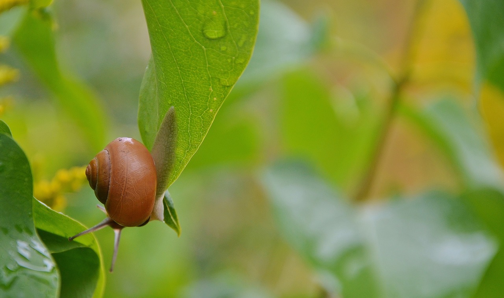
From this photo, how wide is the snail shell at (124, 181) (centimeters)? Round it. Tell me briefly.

The physical width of the snail shell at (124, 181) comes out to 2 centimeters.

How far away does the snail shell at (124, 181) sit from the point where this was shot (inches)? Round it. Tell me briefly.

In this image, the depth of the snail shell at (124, 181) is roughly 6 inches.

